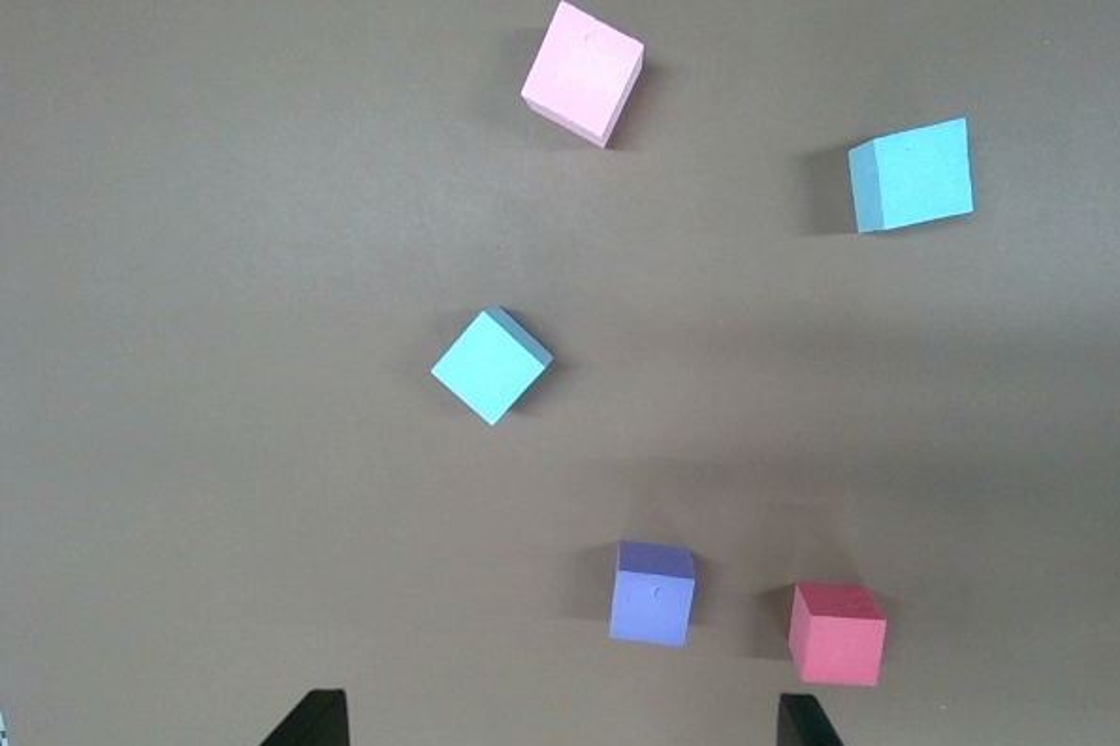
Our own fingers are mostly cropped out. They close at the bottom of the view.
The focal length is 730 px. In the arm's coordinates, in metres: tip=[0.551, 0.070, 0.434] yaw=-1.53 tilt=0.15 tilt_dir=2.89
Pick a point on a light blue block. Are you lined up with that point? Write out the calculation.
Light blue block: pixel (496, 358)
Spot straight below the gripper: (617, 414)
Gap right in the image: about -0.085 m
Gap up in the image: about 0.053 m
Image right, in the arm's axes = (cos(yaw), sin(yaw)) = (cos(-1.53), sin(-1.53)) = (0.041, -0.999)
Image up, in the arm's axes = (-sin(yaw), cos(yaw)) = (0.999, 0.041)
Move = gap right * image right + gap up * image up = -0.085 * (0.041, -0.999) + 0.053 * (0.999, 0.041) = (0.049, 0.087) m
New position = tip + move = (0.551, 0.070) + (0.049, 0.087) = (0.600, 0.157) m
Length of the move = sqrt(0.049^2 + 0.087^2) = 0.100 m
Lined up (within 0.02 m)? 0.100 >= 0.02, so no
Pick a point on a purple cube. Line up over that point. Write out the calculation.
Purple cube: pixel (654, 575)
Spot straight below the gripper: (617, 414)
Gap right in the image: about 0.027 m
Gap up in the image: about -0.119 m
Image right, in the arm's axes = (cos(yaw), sin(yaw)) = (cos(-1.53), sin(-1.53)) = (0.041, -0.999)
Image up, in the arm's axes = (-sin(yaw), cos(yaw)) = (0.999, 0.041)
Move = gap right * image right + gap up * image up = 0.027 * (0.041, -0.999) + (-0.119) * (0.999, 0.041) = (-0.118, -0.032) m
New position = tip + move = (0.551, 0.070) + (-0.118, -0.032) = (0.433, 0.038) m
Length of the move = sqrt((-0.118)^2 + (-0.032)^2) = 0.122 m
Already lined up (within 0.02 m)? 0.122 >= 0.02, so no
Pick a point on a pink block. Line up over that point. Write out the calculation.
Pink block: pixel (584, 74)
Spot straight below the gripper: (617, 414)
Gap right in the image: about -0.015 m
Gap up in the image: about 0.237 m
Image right, in the arm's axes = (cos(yaw), sin(yaw)) = (cos(-1.53), sin(-1.53)) = (0.041, -0.999)
Image up, in the arm's axes = (-sin(yaw), cos(yaw)) = (0.999, 0.041)
Move = gap right * image right + gap up * image up = -0.015 * (0.041, -0.999) + 0.237 * (0.999, 0.041) = (0.236, 0.025) m
New position = tip + move = (0.551, 0.070) + (0.236, 0.025) = (0.787, 0.095) m
Length of the move = sqrt(0.236^2 + 0.025^2) = 0.237 m
Already lined up (within 0.02 m)? 0.237 >= 0.02, so no
